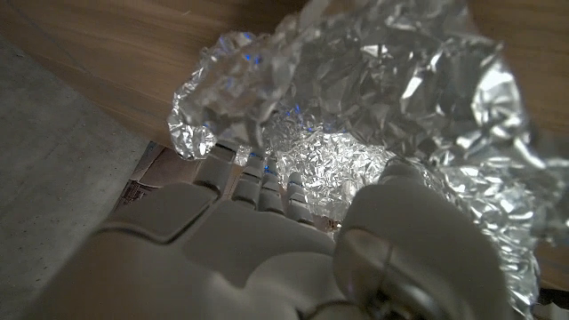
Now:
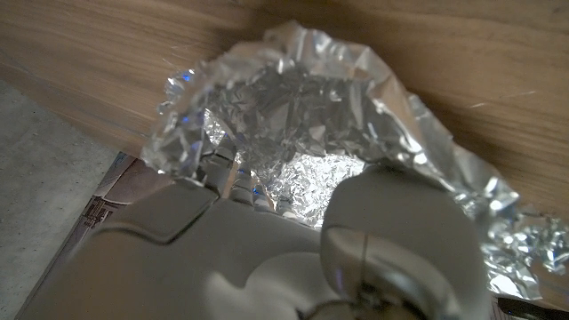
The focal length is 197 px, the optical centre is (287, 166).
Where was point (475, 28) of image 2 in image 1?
out of view
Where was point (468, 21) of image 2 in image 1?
out of view
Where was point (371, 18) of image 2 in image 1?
out of view
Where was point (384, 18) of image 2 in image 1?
out of view
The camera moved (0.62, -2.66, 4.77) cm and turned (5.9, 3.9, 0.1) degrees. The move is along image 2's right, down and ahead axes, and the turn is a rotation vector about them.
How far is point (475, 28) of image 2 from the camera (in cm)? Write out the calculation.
Match in image 1: out of view, so can't triangulate
Estimated depth ≈ 7.0 cm
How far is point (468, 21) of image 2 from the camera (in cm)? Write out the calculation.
Match in image 1: out of view, so can't triangulate
Estimated depth ≈ 6.9 cm
